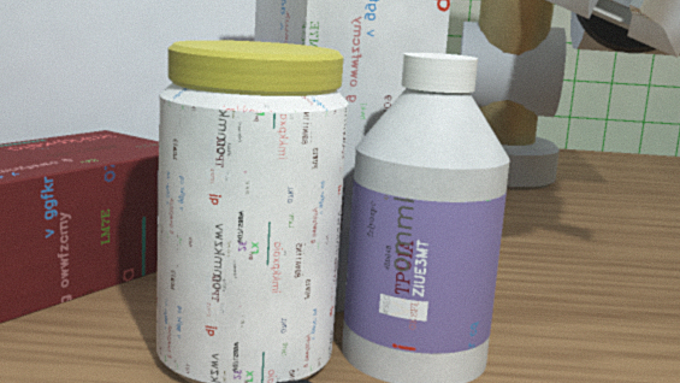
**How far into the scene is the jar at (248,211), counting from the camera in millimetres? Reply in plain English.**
289 millimeters from the camera.

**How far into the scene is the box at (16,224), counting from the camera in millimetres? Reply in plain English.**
355 millimeters from the camera.

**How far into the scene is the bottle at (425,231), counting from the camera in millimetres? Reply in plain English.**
312 millimeters from the camera.

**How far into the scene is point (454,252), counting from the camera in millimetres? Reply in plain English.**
315 millimeters from the camera.

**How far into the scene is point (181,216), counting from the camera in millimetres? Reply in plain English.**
297 millimeters from the camera.

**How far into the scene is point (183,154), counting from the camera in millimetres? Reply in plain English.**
291 millimeters from the camera.

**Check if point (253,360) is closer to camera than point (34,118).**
Yes.

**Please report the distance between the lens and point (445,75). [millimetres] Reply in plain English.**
Estimated at 315 millimeters.

